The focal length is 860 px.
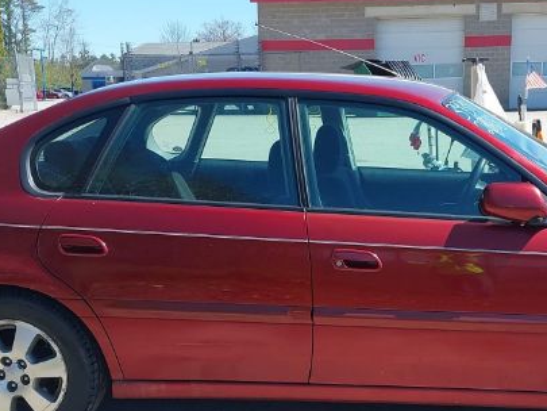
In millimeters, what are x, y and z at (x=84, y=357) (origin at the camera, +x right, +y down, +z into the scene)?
(-828, 671, 3863)

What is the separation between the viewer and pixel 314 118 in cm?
390

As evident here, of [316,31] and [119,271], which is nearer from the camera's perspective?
[119,271]

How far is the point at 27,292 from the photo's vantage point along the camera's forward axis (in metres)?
3.92

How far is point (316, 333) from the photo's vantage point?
3.65m

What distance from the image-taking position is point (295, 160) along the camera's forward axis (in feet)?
12.6

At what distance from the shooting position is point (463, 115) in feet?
12.5

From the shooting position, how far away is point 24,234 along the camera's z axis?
12.6ft

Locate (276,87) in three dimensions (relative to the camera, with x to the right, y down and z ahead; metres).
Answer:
(0.02, -0.53, 3.99)

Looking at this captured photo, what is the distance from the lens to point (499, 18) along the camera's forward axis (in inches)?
1379

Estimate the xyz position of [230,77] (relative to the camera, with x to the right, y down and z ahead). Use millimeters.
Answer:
(-194, -589, 4136)

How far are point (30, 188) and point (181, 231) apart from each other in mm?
725

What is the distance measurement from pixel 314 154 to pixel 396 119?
0.41m

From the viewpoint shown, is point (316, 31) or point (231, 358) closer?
point (231, 358)

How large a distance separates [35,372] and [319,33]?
33.5 meters

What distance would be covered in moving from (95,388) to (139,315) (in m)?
0.42

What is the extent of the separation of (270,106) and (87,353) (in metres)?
1.37

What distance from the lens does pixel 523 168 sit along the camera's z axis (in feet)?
11.8

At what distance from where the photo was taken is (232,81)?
4061 mm

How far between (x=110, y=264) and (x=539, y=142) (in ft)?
7.15
